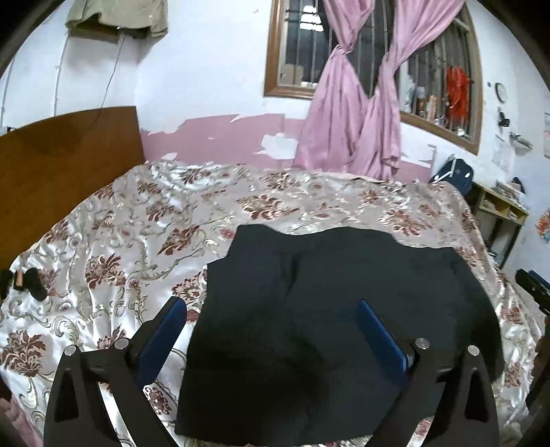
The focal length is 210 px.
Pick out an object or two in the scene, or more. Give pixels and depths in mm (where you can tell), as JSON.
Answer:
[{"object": "black garment", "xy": [330, 309], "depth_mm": 217}, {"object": "wooden headboard", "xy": [65, 165]}, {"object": "bedspread", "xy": [113, 248], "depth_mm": 526}]

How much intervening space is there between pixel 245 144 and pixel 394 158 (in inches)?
38.02

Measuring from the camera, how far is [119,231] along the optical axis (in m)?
0.599

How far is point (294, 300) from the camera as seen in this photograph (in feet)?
0.754

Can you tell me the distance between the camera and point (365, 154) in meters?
1.128

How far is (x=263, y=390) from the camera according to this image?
0.163 m

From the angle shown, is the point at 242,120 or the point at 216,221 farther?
the point at 242,120

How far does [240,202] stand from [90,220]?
644 millimetres

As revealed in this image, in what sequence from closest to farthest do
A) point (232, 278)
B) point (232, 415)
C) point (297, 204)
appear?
1. point (232, 415)
2. point (232, 278)
3. point (297, 204)

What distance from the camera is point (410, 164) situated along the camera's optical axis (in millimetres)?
1184

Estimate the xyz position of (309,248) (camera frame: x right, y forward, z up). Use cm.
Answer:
(5.2, 29.2, -1.2)

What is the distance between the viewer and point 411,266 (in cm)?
27.0

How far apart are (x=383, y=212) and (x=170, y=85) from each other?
1448mm

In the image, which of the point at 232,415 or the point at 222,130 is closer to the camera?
the point at 232,415

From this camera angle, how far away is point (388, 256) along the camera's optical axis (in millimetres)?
273

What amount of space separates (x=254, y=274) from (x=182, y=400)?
6.73 inches

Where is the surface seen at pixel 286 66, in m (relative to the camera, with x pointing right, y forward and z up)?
(0.092, 1.004, 1.094)

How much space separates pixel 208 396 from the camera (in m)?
0.158
